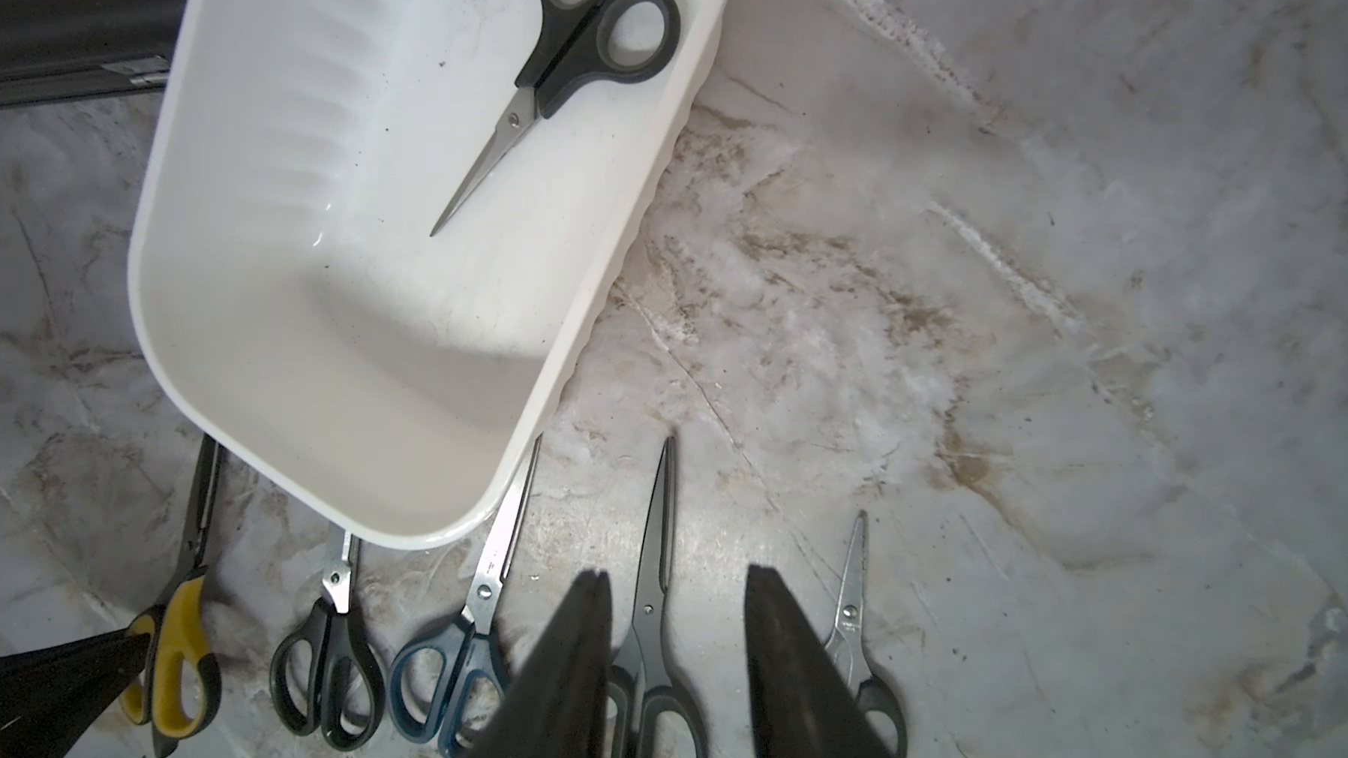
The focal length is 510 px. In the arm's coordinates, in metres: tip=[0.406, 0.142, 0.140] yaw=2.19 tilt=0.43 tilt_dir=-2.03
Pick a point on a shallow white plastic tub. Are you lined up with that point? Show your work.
Shallow white plastic tub: at (362, 350)
Spot straight below the gripper: (744, 409)
Gap right in the image ≈ -0.188 m
Gap up in the image ≈ 0.016 m
Image right, in the arm's axes = (cos(yaw), sin(yaw)) = (cos(2.19), sin(2.19)) = (-0.580, 0.814)
Image up, in the arm's axes = (-sin(yaw), cos(yaw)) = (-0.814, -0.580)
Move = gap right · image right + gap up · image up = -0.188 · (-0.580, 0.814) + 0.016 · (-0.814, -0.580) = (0.096, -0.162) m
Target = tip + move = (0.406, 0.142) + (0.096, -0.162) = (0.502, -0.020) m
Distance to move = √(0.096² + (-0.162)²) = 0.188 m
Lined up (within 0.02 m)? 0.188 ≥ 0.02, so no
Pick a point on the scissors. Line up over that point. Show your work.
Scissors: at (572, 58)
Spot straight below the gripper: (744, 409)
Gap right in the image ≈ -0.069 m
Gap up in the image ≈ 0.133 m
Image right, in the arm's axes = (cos(yaw), sin(yaw)) = (cos(2.19), sin(2.19)) = (-0.580, 0.814)
Image up, in the arm's axes = (-sin(yaw), cos(yaw)) = (-0.814, -0.580)
Move = gap right · image right + gap up · image up = -0.069 · (-0.580, 0.814) + 0.133 · (-0.814, -0.580) = (-0.068, -0.133) m
Target = tip + move = (0.406, 0.142) + (-0.068, -0.133) = (0.338, 0.009) m
Distance to move = √((-0.068)² + (-0.133)²) = 0.149 m
Lined up already (within 0.02 m)? 0.149 ≥ 0.02, so no
